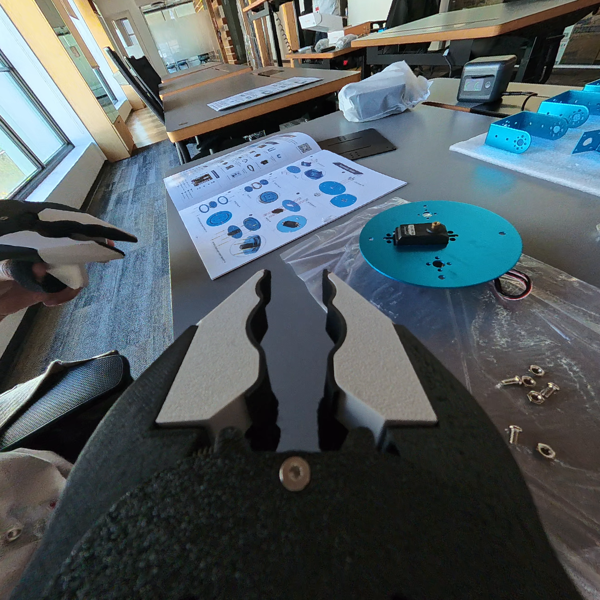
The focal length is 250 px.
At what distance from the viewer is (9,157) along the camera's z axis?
240.2 centimetres

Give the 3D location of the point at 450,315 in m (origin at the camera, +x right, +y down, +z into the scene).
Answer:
(0.117, 0.012, 0.196)

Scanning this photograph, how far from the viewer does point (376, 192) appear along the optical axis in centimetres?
34.1

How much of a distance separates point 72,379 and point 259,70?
2137 millimetres

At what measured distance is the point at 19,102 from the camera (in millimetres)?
2881

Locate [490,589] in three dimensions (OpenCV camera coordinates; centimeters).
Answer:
(2.8, 4.2, 3.7)

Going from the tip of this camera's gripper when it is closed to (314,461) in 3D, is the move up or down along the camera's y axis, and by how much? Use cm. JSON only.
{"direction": "down", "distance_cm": 4.8}

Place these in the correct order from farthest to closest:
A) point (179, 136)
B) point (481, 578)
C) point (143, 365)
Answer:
point (143, 365) > point (179, 136) > point (481, 578)

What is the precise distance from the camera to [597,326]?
0.554 ft

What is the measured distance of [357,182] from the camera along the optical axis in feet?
1.212

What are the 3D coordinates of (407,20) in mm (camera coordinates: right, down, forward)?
(1144, -2966, 2668)

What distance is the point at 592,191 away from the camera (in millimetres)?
257

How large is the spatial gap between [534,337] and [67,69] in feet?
16.797

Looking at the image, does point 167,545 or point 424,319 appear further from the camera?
point 424,319

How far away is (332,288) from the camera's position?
11.7 centimetres

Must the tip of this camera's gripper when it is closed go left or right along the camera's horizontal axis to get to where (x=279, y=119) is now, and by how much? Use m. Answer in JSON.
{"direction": "left", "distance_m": 0.078}

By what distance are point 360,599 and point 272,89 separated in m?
1.359

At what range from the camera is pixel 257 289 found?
115 millimetres

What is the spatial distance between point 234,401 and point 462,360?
16.6 centimetres

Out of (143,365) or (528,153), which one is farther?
(143,365)

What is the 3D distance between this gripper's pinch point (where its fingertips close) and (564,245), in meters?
0.243

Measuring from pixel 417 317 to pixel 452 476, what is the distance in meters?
0.163

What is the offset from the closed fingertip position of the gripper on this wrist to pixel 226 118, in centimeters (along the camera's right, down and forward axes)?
(-25.6, -61.7, 72.6)

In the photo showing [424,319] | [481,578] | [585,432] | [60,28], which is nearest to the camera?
[481,578]

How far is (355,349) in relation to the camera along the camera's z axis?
0.273ft

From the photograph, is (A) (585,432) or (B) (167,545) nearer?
(B) (167,545)

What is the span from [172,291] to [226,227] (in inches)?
4.79
